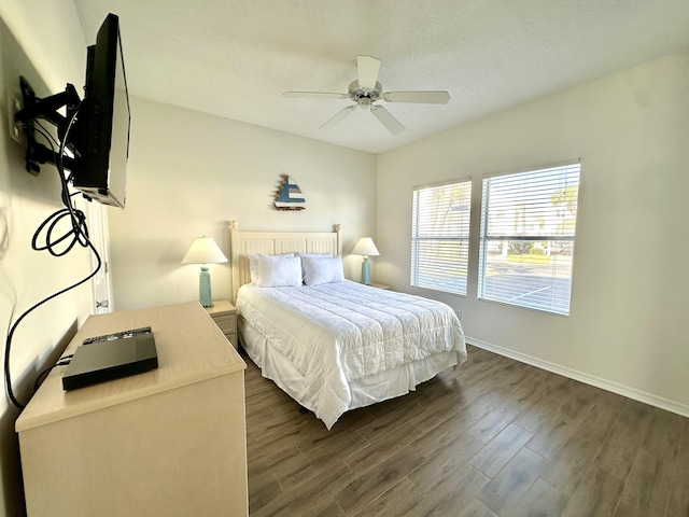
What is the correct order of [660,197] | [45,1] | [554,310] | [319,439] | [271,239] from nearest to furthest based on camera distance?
[45,1] → [319,439] → [660,197] → [554,310] → [271,239]

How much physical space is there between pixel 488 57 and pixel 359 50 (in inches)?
39.3

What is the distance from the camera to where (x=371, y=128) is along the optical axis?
11.5ft

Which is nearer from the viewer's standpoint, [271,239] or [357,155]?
[271,239]

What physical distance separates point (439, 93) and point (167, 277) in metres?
3.13

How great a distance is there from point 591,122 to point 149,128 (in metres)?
4.21

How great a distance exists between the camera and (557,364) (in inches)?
108

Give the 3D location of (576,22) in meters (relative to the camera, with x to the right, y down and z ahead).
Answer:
(1.49, -1.52, 1.78)

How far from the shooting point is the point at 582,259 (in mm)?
2568

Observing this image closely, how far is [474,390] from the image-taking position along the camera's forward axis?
243cm

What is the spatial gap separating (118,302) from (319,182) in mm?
2743

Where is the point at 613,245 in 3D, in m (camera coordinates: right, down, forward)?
(2.33, -0.12, 2.41)

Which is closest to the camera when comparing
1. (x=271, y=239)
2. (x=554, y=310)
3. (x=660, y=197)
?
(x=660, y=197)

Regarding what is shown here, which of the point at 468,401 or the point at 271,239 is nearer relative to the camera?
the point at 468,401

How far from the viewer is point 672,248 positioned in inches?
84.4

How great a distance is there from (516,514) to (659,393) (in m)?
1.89

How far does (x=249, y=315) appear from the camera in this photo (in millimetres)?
2869

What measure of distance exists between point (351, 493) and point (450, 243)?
9.70 ft

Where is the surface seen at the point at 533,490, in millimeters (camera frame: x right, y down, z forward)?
(1011, 1241, 1483)

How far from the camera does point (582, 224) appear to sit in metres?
2.55

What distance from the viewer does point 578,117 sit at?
2539mm

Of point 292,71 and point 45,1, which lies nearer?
point 45,1

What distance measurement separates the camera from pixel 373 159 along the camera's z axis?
4633 millimetres
